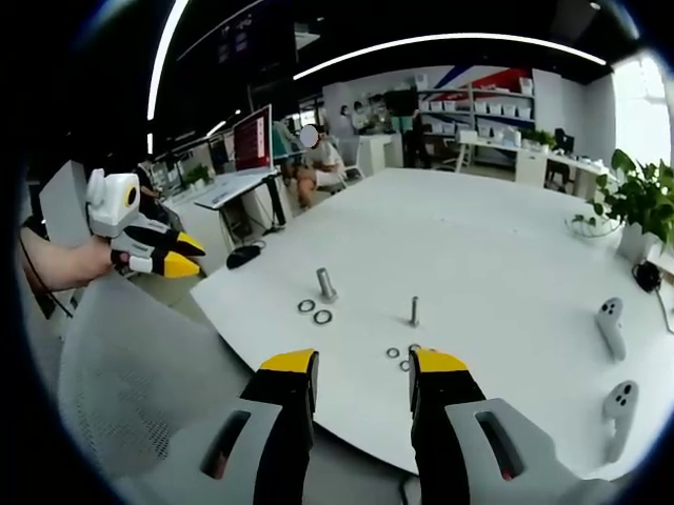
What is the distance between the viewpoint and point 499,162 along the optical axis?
3842mm

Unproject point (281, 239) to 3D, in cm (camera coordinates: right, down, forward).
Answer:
(-21.8, -4.3, 65.0)

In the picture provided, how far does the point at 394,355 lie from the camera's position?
0.951 feet

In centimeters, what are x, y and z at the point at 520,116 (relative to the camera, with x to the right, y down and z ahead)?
(380.3, -313.2, 325.6)

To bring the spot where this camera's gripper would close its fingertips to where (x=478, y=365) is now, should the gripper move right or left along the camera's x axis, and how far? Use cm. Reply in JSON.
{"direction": "right", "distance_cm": 16.1}

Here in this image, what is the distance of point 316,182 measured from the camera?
274.3cm

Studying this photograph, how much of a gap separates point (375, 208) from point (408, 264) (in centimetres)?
32.8

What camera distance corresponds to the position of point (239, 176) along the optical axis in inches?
33.73

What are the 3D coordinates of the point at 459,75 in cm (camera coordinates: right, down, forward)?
(260.3, -439.0, 368.6)

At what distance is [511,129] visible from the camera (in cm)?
233.1

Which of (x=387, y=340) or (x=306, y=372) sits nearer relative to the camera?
(x=306, y=372)

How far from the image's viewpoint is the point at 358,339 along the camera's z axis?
32.3 centimetres

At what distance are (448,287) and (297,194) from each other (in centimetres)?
267.9

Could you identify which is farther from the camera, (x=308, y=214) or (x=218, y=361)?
(x=308, y=214)

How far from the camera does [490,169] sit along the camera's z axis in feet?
12.256

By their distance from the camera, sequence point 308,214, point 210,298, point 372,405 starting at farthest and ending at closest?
point 308,214, point 210,298, point 372,405

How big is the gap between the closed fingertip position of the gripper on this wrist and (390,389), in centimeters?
17.1

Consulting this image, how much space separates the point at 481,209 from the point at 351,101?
5542mm

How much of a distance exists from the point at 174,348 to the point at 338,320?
0.365 metres

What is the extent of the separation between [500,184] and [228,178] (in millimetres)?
1294

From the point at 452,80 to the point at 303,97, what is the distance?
12.725 ft

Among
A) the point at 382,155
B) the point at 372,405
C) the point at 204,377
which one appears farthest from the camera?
the point at 382,155

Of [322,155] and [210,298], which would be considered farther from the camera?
[322,155]

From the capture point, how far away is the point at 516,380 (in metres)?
0.204

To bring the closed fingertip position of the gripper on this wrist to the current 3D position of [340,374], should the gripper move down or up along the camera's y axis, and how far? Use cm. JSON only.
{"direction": "down", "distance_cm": 11.1}

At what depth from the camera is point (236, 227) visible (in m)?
2.319

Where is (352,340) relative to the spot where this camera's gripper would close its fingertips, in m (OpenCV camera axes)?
(-0.013, 0.077, 0.195)
